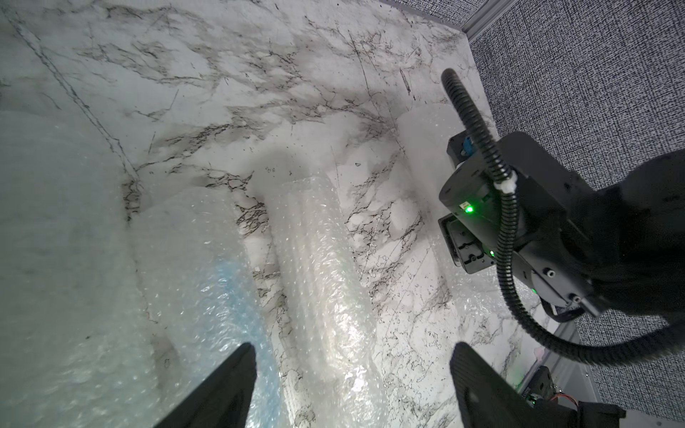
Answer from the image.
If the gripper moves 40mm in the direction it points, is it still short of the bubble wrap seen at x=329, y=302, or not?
yes
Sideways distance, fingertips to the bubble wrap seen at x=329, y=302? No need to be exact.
The off-center distance of the bubble wrap seen at x=329, y=302 from the gripper centerline is 2cm to the left.
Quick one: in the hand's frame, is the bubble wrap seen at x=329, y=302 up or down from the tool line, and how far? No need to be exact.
For the arm to point straight at the bubble wrap seen at x=329, y=302, its up/down shift in the end effector's frame is 6cm down.
